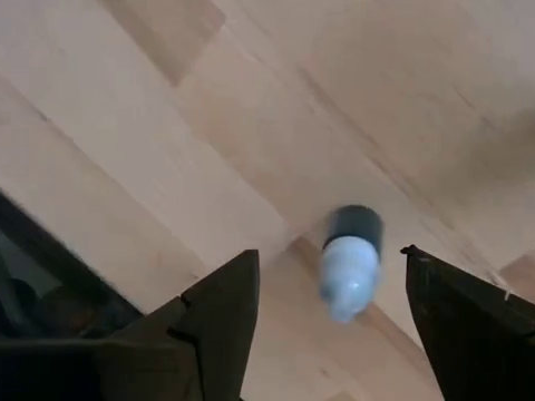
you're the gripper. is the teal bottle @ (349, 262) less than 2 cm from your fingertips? Yes
